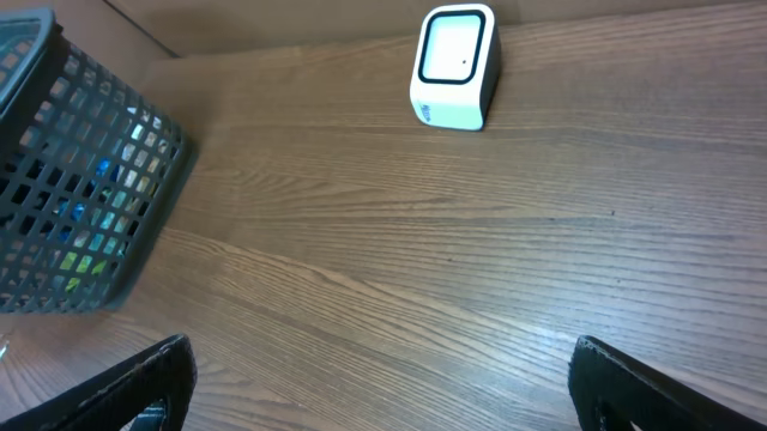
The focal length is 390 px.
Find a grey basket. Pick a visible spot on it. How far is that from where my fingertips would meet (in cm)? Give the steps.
Where the fingertips would meet: pixel (379, 356), depth ≈ 9.5 cm
Grey basket: pixel (97, 159), depth ≈ 56.6 cm
Forward = object depth - fingertip depth = 56.6 - 9.5 = 47.1 cm
Right of the fingertips ≈ -41.5 cm
Down from the fingertips ≈ -11.4 cm
Straight-line distance = sqrt(forward^2 + right^2 + down^2) = sqrt(47.1^2 + (-41.5)^2 + (-11.4)^2) = 63.8 cm
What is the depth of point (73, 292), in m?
0.59
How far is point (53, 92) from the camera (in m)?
0.51
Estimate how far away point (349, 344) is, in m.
0.46
